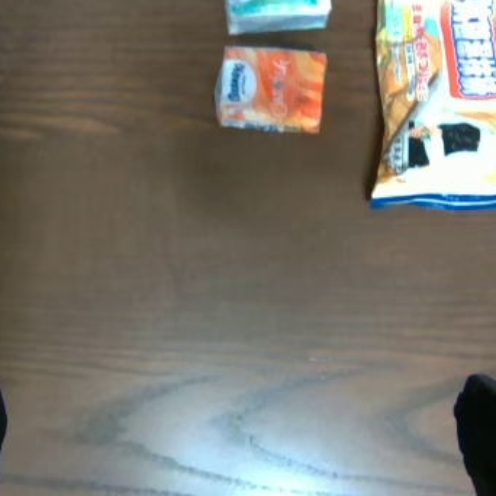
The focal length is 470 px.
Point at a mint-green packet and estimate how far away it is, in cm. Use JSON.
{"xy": [274, 2], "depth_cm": 33.0}
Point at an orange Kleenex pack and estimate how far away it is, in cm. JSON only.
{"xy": [271, 77], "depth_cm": 32.5}
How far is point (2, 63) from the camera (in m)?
0.365
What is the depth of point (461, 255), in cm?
33.2
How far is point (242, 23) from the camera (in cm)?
34.2
